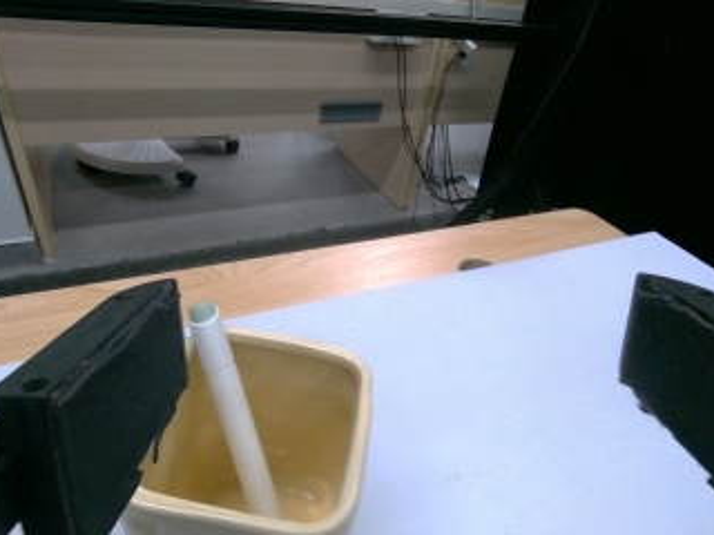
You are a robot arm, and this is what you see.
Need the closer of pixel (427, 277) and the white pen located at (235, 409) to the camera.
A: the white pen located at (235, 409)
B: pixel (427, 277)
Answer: A: the white pen located at (235, 409)
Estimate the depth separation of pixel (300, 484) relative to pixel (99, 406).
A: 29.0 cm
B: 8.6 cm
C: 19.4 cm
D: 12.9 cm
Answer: C: 19.4 cm
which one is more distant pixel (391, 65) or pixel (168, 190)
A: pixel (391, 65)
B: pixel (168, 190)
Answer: B: pixel (168, 190)
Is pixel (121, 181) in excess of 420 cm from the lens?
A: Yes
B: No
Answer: B: No
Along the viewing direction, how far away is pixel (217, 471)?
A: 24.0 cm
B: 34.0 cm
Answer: A: 24.0 cm
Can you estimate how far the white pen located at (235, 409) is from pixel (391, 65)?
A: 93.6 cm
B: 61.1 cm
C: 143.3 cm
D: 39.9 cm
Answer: C: 143.3 cm
